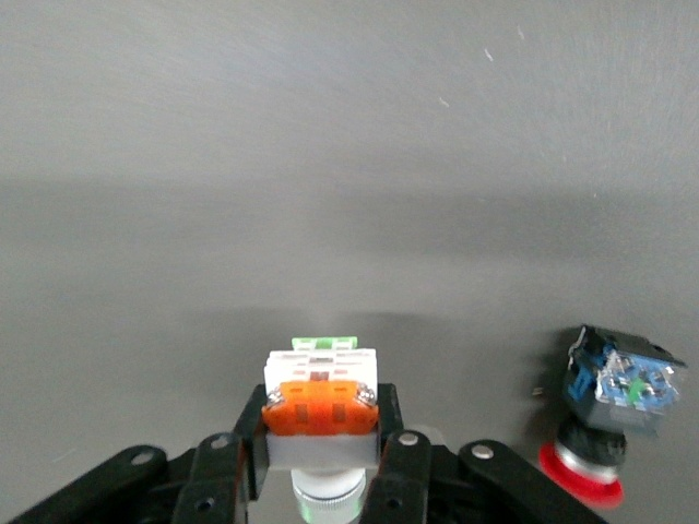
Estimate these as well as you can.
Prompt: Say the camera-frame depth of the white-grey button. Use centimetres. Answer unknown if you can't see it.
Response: 12.4 centimetres

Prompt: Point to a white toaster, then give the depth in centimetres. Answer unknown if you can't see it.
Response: unknown

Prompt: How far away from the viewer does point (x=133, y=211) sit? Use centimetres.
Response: 19.7 centimetres

